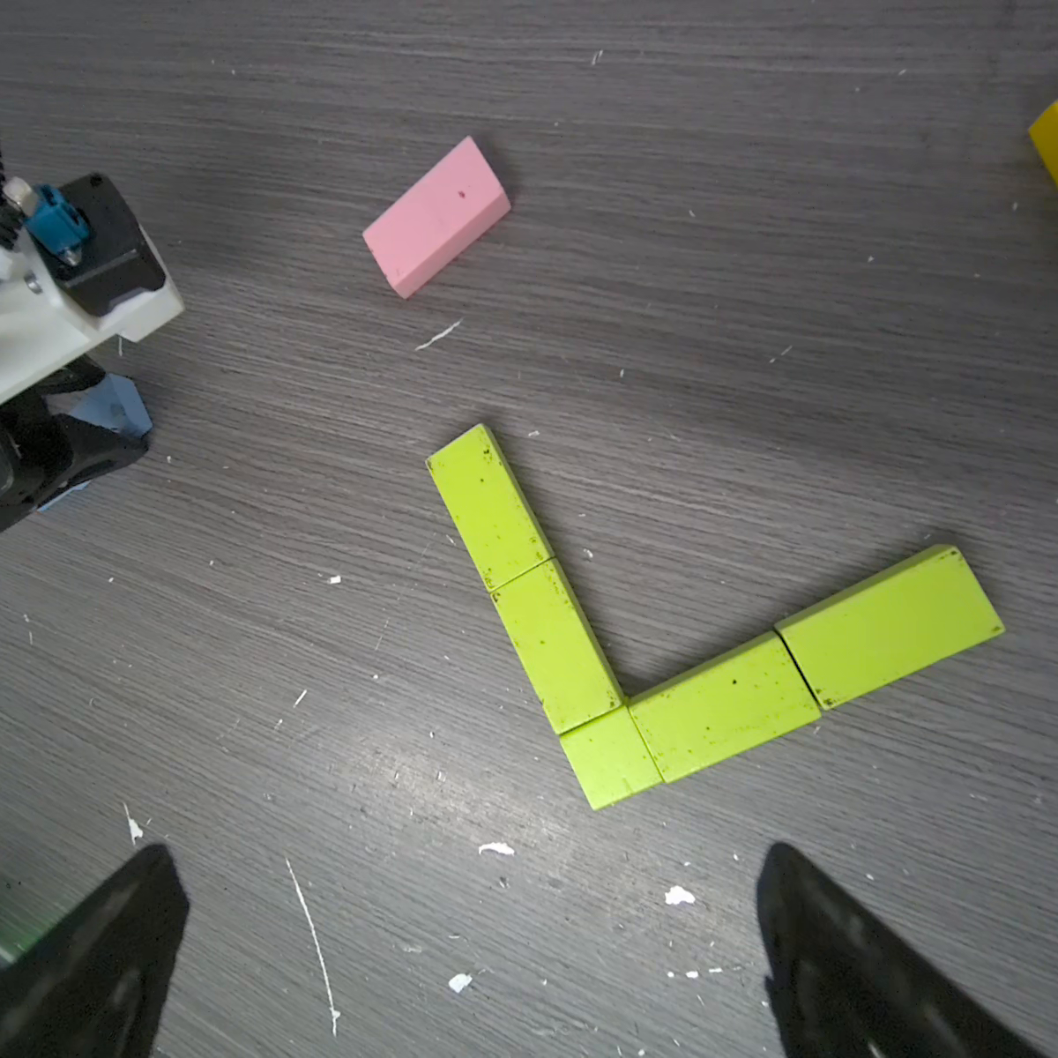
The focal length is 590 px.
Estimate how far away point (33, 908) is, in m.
0.35
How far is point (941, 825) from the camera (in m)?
0.21
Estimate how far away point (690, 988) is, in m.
0.23
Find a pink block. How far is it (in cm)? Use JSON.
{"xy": [451, 207], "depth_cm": 25.0}
